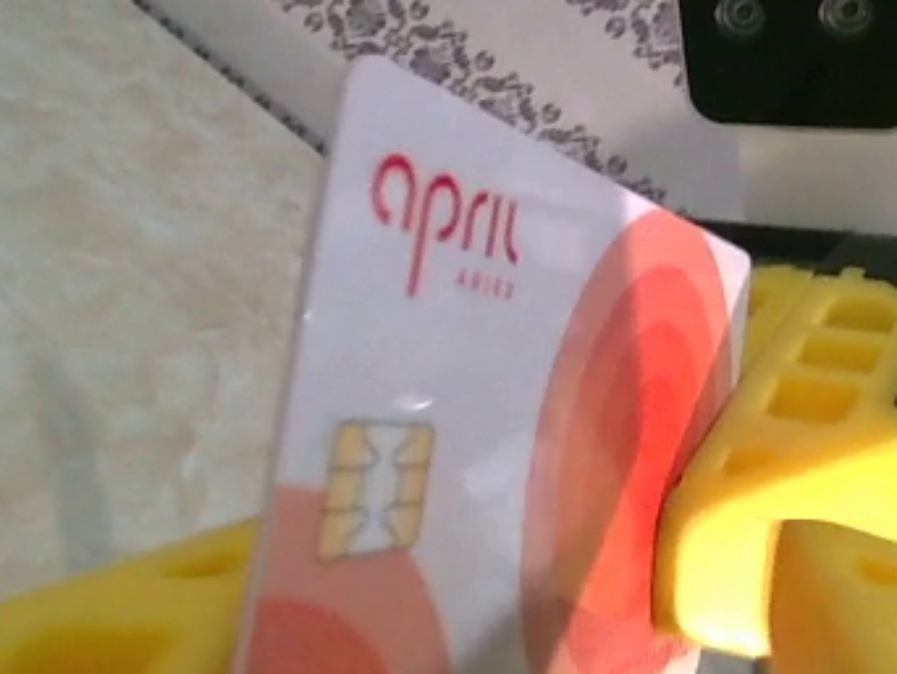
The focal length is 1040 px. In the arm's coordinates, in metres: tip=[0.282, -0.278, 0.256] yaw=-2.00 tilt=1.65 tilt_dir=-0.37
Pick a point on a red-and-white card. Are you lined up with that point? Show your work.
Red-and-white card: pixel (518, 342)
Where the gripper would land, going straight down: (547, 568)
Offset right in the image ≈ -0.016 m
Offset up in the image ≈ -0.002 m
Image right, in the arm's axes = (cos(yaw), sin(yaw)) = (cos(-2.00), sin(-2.00)) = (-0.416, -0.909)
Image up, in the arm's axes = (-sin(yaw), cos(yaw)) = (0.909, -0.416)
Move = offset right · image right + offset up · image up = -0.016 · (-0.416, -0.909) + (-0.002) · (0.909, -0.416) = (0.005, 0.015) m
Target = tip + move = (0.282, -0.278) + (0.005, 0.015) = (0.287, -0.263) m
Length of the move = √(0.005² + 0.015²) = 0.016 m
Lined up (within 0.02 m)? 0.016 < 0.02, so yes
